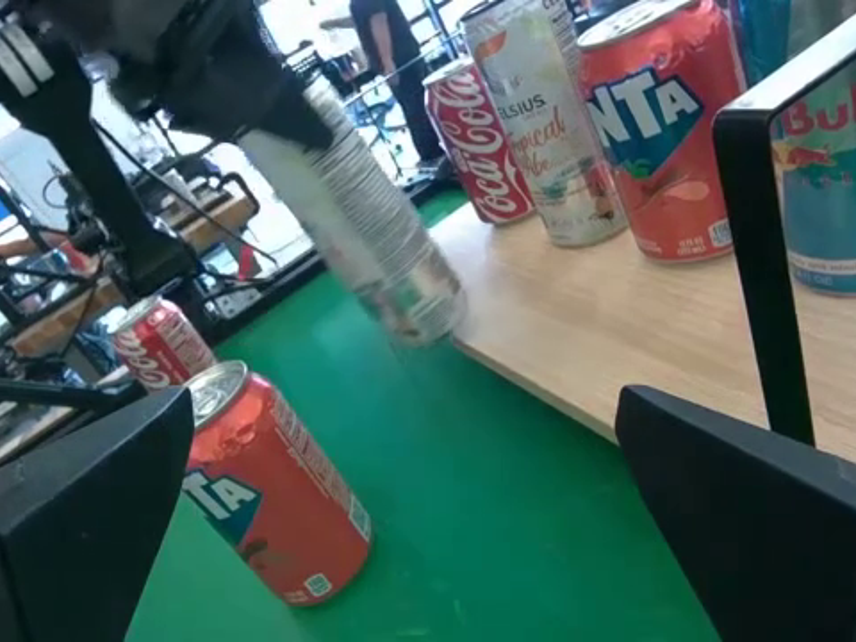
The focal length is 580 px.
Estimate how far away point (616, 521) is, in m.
0.255
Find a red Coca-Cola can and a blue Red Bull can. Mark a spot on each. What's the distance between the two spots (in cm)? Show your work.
Red Coca-Cola can: pixel (460, 107), depth ≈ 40.5 cm
Blue Red Bull can: pixel (853, 150), depth ≈ 19.7 cm
Gap in the image plane ≈ 13.5 cm
Depth gap = 40.5 - 19.7 = 20.8 cm
Total distance = √(gap in the image plane² + depth gap²) = √(13.5² + 20.8²) = 24.8 cm
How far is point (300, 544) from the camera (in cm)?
27.8
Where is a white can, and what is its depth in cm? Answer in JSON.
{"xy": [507, 27], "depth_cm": 30.3}
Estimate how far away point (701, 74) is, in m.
0.245
